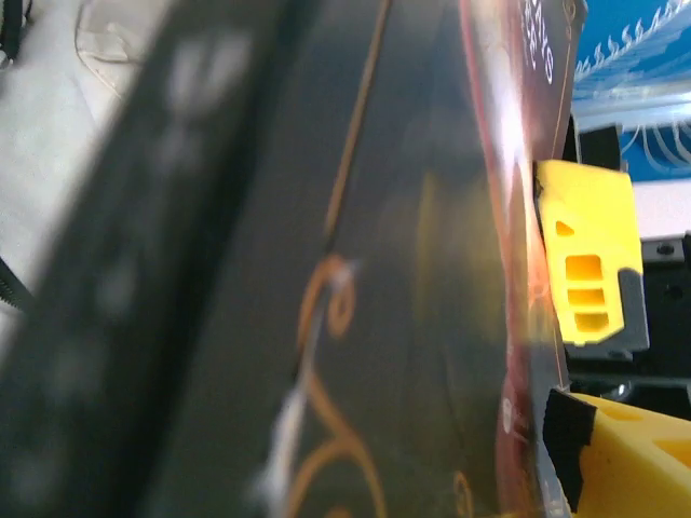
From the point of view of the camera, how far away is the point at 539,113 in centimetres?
13.4

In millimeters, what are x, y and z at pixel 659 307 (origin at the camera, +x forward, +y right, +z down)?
(161, 120, 19)

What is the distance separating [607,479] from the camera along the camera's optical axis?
0.240 feet

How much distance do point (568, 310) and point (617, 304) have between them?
13mm

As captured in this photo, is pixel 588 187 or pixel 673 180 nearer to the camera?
pixel 588 187

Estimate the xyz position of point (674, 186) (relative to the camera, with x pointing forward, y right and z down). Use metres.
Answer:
(0.659, 0.515, -0.113)

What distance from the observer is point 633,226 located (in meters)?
0.122

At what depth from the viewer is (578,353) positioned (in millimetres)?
145

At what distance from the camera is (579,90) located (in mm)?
665

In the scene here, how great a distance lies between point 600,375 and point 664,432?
94 millimetres

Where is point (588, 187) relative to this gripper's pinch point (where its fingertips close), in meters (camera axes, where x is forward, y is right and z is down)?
(0.030, 0.070, -0.056)

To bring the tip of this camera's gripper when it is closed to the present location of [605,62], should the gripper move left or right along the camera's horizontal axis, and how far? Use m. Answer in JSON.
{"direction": "right", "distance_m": 0.367}

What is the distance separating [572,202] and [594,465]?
0.235 ft

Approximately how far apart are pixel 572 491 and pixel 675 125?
797mm

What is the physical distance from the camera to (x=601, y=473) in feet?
0.244

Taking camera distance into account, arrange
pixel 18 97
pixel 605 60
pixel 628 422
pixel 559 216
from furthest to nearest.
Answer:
pixel 605 60 > pixel 18 97 > pixel 559 216 > pixel 628 422

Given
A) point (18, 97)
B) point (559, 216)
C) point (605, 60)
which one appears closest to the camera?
point (559, 216)

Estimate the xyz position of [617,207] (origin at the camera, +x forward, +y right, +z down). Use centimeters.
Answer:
(12.3, 7.9, -1.5)

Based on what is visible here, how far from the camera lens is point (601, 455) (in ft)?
0.244

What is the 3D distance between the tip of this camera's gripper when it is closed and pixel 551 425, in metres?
0.043

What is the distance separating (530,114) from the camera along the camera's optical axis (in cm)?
12.6

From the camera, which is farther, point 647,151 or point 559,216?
point 647,151

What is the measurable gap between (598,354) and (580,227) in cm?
5.1

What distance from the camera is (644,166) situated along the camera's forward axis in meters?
0.681

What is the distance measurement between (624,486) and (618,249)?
70 mm
